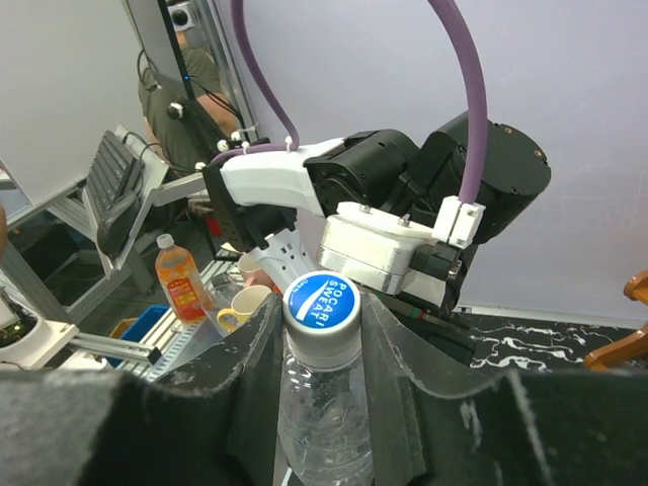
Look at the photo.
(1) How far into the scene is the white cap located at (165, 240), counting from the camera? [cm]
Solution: about 82.4 cm
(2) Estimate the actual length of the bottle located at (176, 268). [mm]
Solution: about 209 mm
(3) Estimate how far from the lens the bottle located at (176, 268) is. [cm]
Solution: about 82.8 cm
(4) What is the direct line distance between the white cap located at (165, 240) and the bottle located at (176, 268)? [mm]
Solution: about 63 mm
